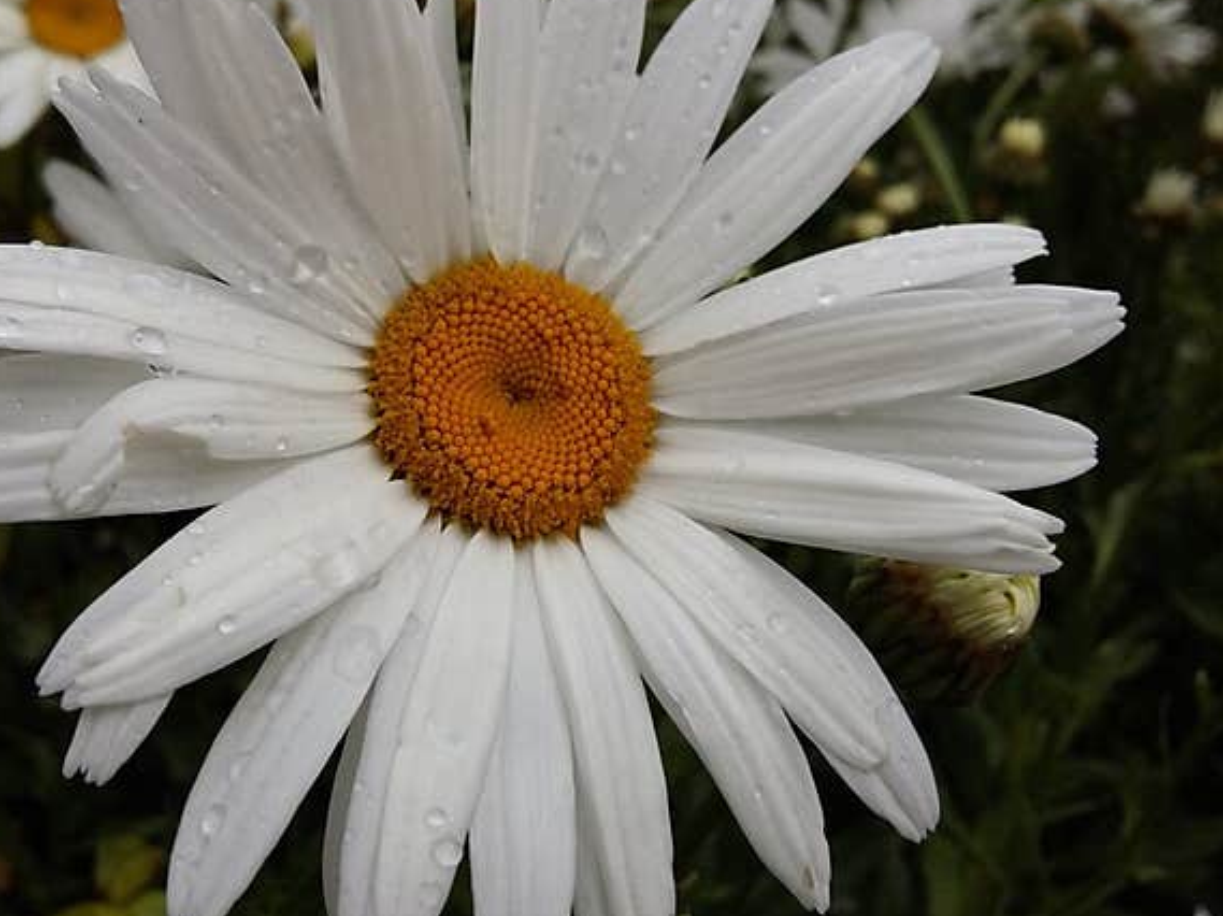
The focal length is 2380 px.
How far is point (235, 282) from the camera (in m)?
0.22
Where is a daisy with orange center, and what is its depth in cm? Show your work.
Position in the image: (488, 426)
Opposite edges: (59, 99), (936, 788)
Apparent size = √((936 - 59)² + (788 - 99)²) = 1115 px
Actual size ≈ 10.0 cm
Distance = focal length × actual size / apparent size = 2380 × 10.0 / 1115 = 21.3 cm
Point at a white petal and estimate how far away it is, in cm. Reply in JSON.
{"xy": [527, 837], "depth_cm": 20.3}
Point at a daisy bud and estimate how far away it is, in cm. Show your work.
Position in the image: (946, 626)
Opposite edges: (867, 618), (1028, 633)
Apparent size = √((1028 - 867)² + (633 - 618)²) = 162 px
Actual size ≈ 1.5 cm
Distance = focal length × actual size / apparent size = 2380 × 1.5 / 162 = 22.0 cm
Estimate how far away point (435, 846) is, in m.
0.20
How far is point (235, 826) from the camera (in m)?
0.20
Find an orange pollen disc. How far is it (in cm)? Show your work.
Position in the image: (512, 398)
Opposite edges: (392, 310), (632, 484)
Apparent size = √((632 - 392)² + (484 - 310)²) = 296 px
Actual size ≈ 2.8 cm
Distance = focal length × actual size / apparent size = 2380 × 2.8 / 296 = 22.5 cm
